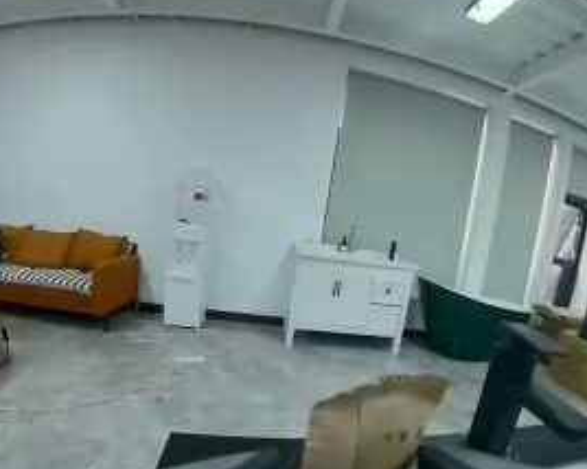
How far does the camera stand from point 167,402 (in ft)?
5.259

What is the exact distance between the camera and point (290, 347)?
2.552m

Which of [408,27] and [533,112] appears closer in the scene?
[408,27]

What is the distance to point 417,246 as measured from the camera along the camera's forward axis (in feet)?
10.437

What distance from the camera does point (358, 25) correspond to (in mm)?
2720

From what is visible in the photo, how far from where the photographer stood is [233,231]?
301.8cm

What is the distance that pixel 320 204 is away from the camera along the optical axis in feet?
10.033

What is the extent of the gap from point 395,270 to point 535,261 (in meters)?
2.033

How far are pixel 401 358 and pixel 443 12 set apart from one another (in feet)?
9.563

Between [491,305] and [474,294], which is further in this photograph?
[474,294]

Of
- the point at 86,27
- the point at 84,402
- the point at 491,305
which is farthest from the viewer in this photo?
the point at 86,27

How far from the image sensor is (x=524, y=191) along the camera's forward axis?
3.137m

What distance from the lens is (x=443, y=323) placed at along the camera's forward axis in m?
2.643

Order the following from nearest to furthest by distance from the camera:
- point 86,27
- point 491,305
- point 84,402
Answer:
point 84,402 → point 491,305 → point 86,27

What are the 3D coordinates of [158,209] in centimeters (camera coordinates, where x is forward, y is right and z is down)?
(297.9, -121.4, -24.3)

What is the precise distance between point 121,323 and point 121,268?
0.452 meters

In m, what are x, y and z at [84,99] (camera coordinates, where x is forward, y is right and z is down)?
(2.891, -1.966, -1.292)

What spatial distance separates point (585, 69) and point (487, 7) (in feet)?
4.924

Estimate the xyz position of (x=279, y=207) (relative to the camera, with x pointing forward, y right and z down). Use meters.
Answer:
(3.034, -0.131, -0.250)

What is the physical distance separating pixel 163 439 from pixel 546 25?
371.1 cm

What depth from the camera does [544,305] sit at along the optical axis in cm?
275.9

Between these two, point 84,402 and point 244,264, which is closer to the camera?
point 84,402

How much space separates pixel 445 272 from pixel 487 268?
0.495 meters
